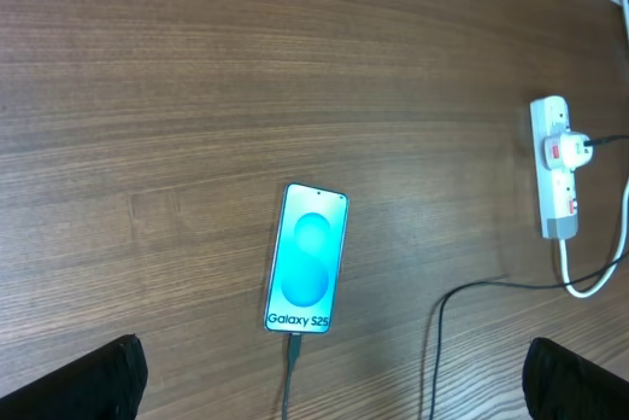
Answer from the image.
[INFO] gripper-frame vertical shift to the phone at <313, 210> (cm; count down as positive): 9.4
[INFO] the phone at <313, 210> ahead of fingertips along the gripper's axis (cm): 28.7
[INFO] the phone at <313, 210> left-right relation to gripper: left
